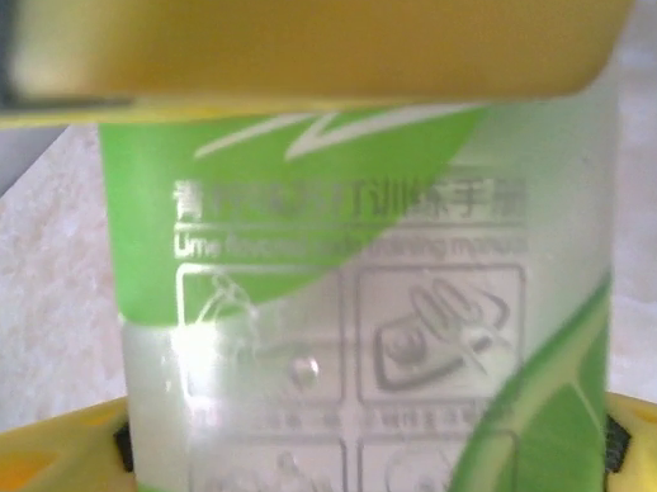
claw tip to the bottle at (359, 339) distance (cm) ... 3.5
